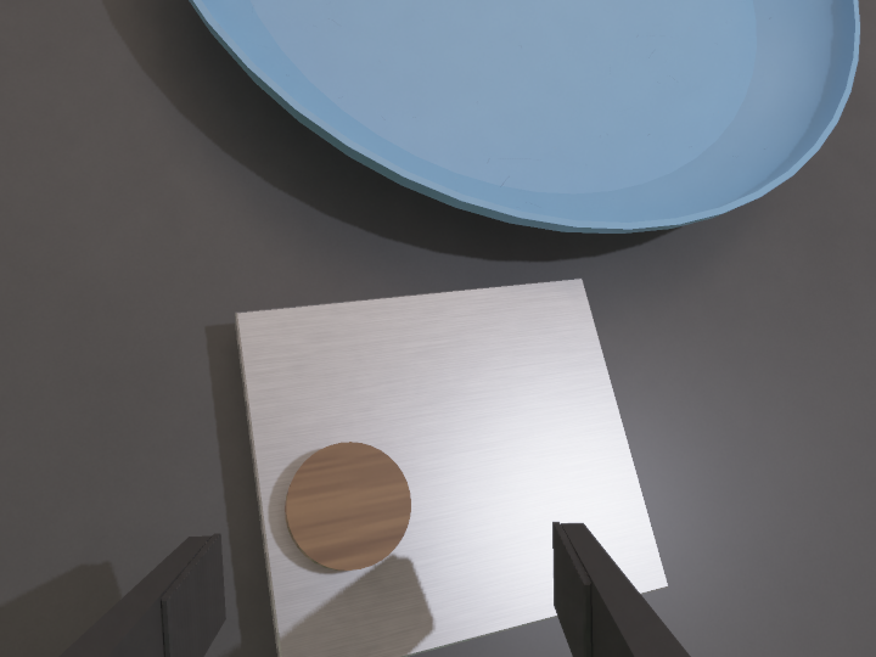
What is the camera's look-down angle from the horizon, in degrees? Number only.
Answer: 65
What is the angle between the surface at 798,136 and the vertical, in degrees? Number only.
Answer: 35
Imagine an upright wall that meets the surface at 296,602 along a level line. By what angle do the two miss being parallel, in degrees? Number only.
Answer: 90
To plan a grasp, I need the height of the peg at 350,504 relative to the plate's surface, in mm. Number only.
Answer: 6
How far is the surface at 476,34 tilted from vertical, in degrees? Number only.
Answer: 90
